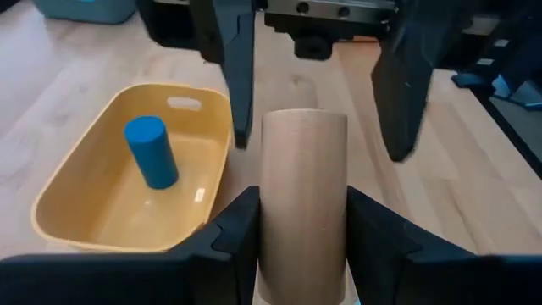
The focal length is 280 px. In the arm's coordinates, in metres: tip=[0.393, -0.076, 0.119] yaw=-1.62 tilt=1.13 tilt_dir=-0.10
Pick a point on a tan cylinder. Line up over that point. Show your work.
Tan cylinder: pixel (303, 199)
Where the gripper would land: (298, 203)
Gap right in the picture ≈ -0.003 m
Gap up in the picture ≈ -0.015 m
Picture right, in the arm's axes = (cos(yaw), sin(yaw)) = (cos(-1.62), sin(-1.62)) = (-0.049, -0.999)
Picture up, in the arm's axes = (-sin(yaw), cos(yaw)) = (0.999, -0.049)
Move = gap right × picture right + gap up × picture up = -0.003 × (-0.049, -0.999) + (-0.015) × (0.999, -0.049) = (-0.015, 0.004) m
New position = tip + move = (0.393, -0.076) + (-0.015, 0.004) = (0.378, -0.072) m
Distance to move = √((-0.015)² + 0.004²) = 0.016 m
Lined up before moving (within 0.02 m)? 0.016 < 0.02, so yes
